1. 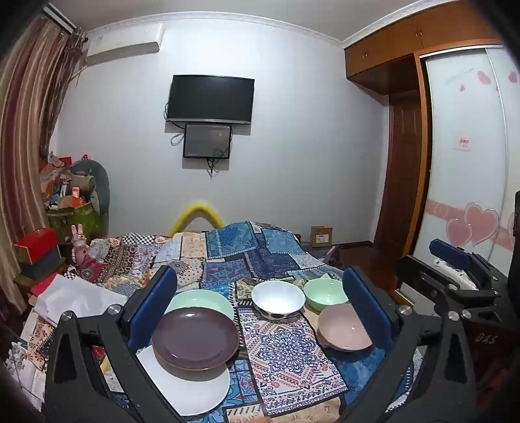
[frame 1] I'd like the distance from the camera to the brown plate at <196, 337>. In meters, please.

0.37

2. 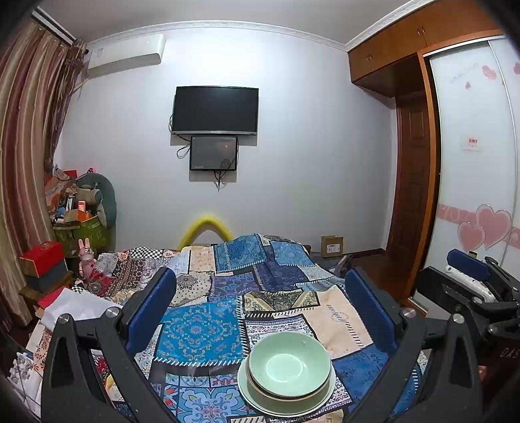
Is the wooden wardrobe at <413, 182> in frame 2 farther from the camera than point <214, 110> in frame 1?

yes

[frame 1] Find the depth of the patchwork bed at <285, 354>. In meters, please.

0.35

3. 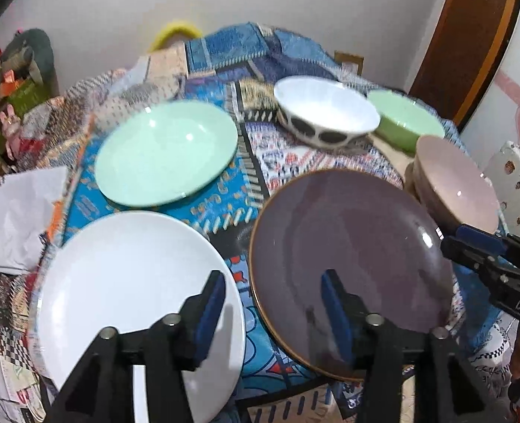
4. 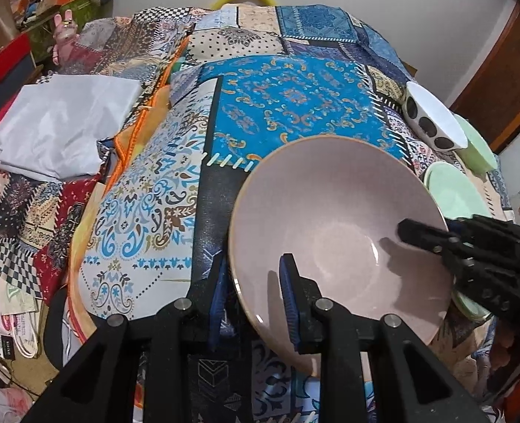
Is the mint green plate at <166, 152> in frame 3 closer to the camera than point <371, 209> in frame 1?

yes

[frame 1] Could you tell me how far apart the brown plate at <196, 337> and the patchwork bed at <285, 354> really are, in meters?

0.20

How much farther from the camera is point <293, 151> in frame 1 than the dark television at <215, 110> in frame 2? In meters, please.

0.29

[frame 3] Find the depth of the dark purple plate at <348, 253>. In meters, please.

0.18

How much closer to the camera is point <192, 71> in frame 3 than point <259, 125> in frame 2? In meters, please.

1.14

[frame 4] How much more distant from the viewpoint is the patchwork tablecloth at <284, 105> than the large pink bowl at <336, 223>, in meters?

0.07

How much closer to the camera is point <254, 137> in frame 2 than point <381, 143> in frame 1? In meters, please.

0.38

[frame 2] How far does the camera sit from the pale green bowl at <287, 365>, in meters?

0.32

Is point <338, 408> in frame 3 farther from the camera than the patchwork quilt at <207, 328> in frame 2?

no

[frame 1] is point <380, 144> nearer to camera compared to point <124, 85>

no

